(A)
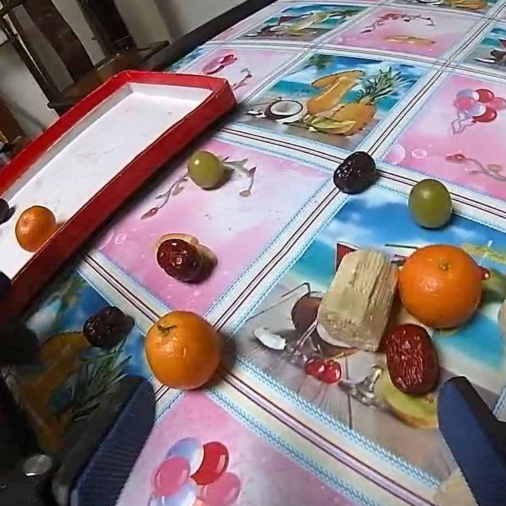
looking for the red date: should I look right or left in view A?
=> Right.
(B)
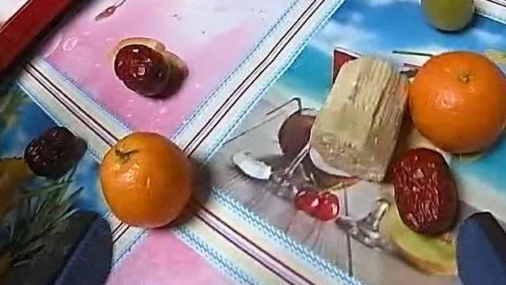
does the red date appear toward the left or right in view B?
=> Right.
